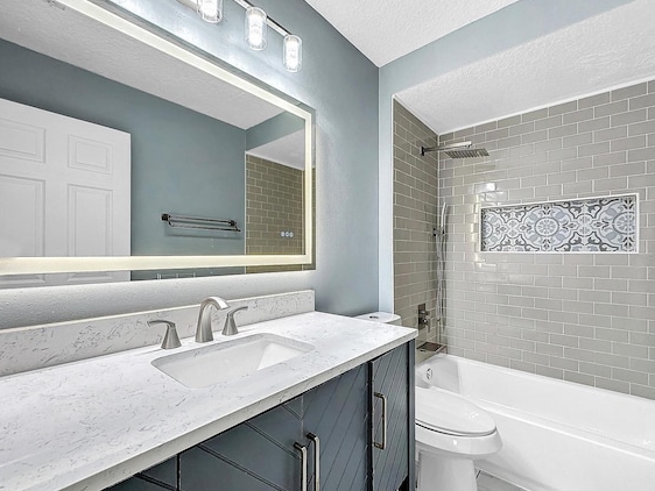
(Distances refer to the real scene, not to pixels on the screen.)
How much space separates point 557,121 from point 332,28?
1714 mm

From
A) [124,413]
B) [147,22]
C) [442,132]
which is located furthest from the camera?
[442,132]

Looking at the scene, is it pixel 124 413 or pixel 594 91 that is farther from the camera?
pixel 594 91

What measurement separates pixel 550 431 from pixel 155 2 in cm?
264

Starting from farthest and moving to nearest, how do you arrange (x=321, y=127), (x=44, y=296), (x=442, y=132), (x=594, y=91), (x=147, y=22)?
(x=442, y=132) → (x=594, y=91) → (x=321, y=127) → (x=147, y=22) → (x=44, y=296)

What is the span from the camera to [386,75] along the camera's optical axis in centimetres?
225

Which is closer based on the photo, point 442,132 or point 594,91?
point 594,91

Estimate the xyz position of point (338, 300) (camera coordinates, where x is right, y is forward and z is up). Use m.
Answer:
(0.06, 1.85, -0.32)

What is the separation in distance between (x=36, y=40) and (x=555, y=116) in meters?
2.86

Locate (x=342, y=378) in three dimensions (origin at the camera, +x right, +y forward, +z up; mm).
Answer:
(41, 942, -394)

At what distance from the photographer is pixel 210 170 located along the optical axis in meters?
1.27

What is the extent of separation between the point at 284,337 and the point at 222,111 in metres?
0.94

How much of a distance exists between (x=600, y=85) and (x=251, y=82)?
2235 mm

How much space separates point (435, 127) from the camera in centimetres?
282

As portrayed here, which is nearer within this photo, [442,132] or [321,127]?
[321,127]

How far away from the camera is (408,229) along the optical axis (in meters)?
2.40

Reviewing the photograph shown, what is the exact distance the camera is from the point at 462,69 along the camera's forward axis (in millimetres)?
1944

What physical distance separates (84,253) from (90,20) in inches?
27.2

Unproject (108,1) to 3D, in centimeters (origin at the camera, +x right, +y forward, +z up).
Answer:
(-67, 99, 74)

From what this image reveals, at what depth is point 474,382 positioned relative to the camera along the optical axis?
2.48 metres

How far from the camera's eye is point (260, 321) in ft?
4.55

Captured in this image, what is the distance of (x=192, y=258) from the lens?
1195 millimetres

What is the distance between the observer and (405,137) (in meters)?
2.39
